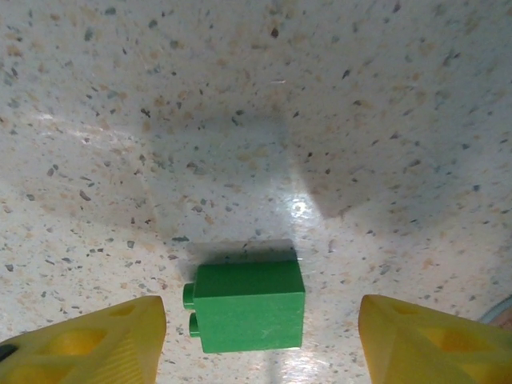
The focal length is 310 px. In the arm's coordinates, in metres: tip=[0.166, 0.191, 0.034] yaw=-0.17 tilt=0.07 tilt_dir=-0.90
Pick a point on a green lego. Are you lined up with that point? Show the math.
Green lego: pixel (248, 306)
Going straight down, the gripper lands at: (258, 263)
Offset right in the picture ≈ -0.004 m
Offset up in the picture ≈ -0.010 m
Picture right, in the arm's axes = (cos(yaw), sin(yaw)) = (cos(-0.17), sin(-0.17)) = (0.986, -0.169)
Picture up, in the arm's axes = (-sin(yaw), cos(yaw)) = (0.169, 0.986)
Move = offset right * picture right + offset up * picture up = -0.004 * (0.986, -0.169) + (-0.010) * (0.169, 0.986) = (-0.006, -0.009) m
New position = tip + move = (0.166, 0.191) + (-0.006, -0.009) = (0.160, 0.182) m
Distance to move = sqrt((-0.006)^2 + (-0.009)^2) = 0.011 m
Lined up (within 0.02 m)? 0.011 < 0.02, so yes
